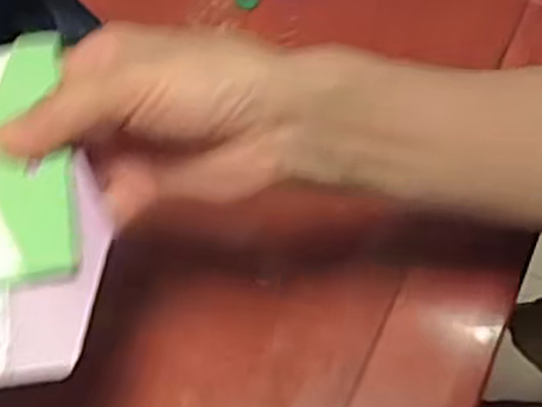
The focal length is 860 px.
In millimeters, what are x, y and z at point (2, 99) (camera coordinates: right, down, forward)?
(-103, -40, 324)

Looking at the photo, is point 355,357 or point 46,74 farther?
point 355,357

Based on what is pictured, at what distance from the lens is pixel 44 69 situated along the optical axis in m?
0.333

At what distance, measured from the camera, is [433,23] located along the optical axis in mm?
563

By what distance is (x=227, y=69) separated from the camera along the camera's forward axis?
0.306 meters

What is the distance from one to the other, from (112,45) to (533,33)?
1.106ft

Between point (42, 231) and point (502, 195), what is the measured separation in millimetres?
195

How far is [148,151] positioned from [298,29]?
253 millimetres

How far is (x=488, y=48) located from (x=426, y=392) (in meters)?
0.250

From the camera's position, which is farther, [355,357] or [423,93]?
[355,357]

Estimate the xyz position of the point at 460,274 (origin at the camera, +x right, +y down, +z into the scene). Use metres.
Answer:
(0.097, 0.036, 0.448)

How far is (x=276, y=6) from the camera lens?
1.787ft

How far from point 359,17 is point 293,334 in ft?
0.749

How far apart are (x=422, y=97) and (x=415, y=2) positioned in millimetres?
239

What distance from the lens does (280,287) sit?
45.6cm

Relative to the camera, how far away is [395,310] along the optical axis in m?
0.434

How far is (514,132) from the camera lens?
36.8 cm

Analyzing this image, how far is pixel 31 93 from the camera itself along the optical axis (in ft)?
1.078

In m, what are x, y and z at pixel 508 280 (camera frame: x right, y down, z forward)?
(0.119, 0.039, 0.444)

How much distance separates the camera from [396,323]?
43.1 centimetres
